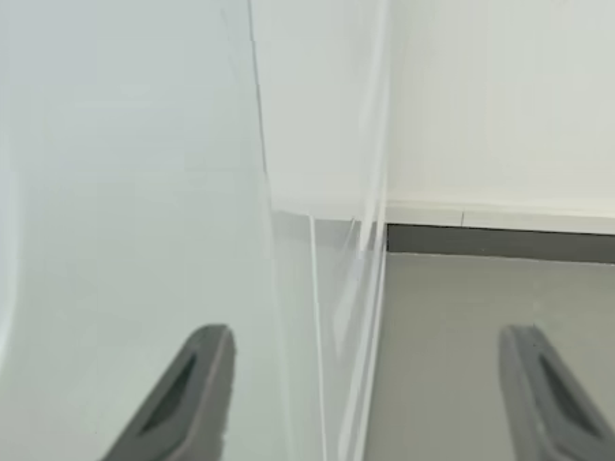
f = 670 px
Query: Report the depth value at pixel (x=456, y=370). Answer in centimetres. Leave out the unit.
Result: 70.8
Query: Give the depth of pixel (x=197, y=358) relative to the camera. Answer in centimetres. Leave out the unit.
Result: 10.1
Query: i need the depth for pixel (x=156, y=453)
Answer in centimetres. Leave out the unit.
Result: 8.2
Query: From where this photo was taken, how far away is pixel (x=259, y=32)? Answer in centimetres. Leave out the unit.
Result: 16.7
Query: How far is pixel (x=197, y=358) to pixel (x=12, y=139)? Answer in centimetres. Leave out the unit.
Result: 11.4
Query: Pixel (x=456, y=370) from pixel (x=259, y=32), distance? Answer in centimetres. Leave out the unit.
Result: 60.0
